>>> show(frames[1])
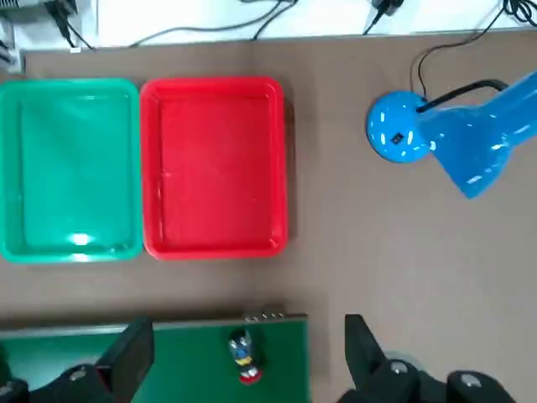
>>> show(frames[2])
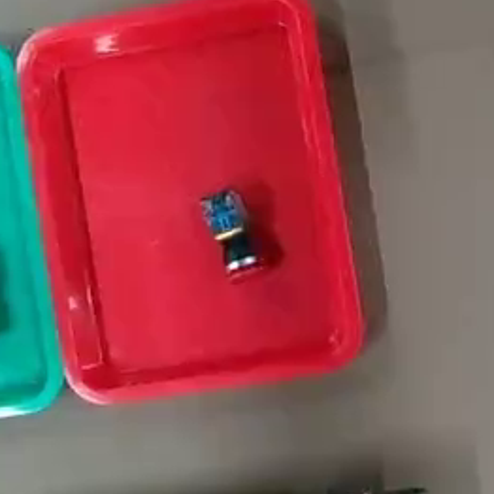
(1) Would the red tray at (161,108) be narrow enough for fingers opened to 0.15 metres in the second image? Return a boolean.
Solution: False
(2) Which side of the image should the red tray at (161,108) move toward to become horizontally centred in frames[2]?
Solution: Right
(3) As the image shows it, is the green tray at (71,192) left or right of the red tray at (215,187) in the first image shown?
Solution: Left
